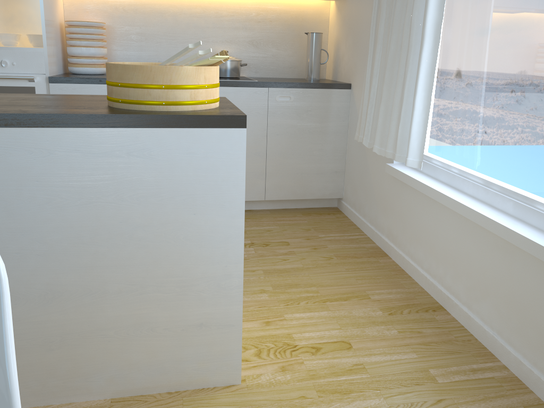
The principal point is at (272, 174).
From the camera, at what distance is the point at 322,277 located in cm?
248

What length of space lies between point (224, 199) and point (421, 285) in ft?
4.61

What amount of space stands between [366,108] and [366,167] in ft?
1.35

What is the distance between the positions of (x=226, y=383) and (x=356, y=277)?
41.7 inches

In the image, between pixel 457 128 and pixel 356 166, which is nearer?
pixel 457 128

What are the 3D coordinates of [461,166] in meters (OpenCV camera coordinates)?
(0.90, -0.04, 2.24)

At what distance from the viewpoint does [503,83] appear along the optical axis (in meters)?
1.94

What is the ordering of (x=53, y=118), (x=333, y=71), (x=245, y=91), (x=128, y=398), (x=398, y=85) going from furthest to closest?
(x=333, y=71) > (x=245, y=91) > (x=398, y=85) > (x=128, y=398) > (x=53, y=118)

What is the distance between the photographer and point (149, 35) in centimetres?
354

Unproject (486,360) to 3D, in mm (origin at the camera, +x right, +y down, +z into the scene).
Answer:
(841, 728, 1840)

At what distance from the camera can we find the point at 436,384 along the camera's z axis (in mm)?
1693

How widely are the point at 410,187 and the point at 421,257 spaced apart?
14.7 inches

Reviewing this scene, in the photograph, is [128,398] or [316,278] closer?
[128,398]

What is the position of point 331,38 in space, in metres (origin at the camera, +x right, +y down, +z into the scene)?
(0.47, -1.08, 3.73)

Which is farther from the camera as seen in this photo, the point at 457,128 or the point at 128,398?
the point at 457,128

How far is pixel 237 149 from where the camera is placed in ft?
4.74

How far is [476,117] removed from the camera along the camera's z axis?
2.12 meters

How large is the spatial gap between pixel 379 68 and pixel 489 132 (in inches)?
33.3

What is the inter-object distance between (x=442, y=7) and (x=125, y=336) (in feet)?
6.29

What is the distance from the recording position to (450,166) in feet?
7.55

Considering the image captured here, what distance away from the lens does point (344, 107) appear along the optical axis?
11.1 ft

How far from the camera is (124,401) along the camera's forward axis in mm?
1558

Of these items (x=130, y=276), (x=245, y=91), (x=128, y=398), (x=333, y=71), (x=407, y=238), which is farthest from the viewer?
(x=333, y=71)
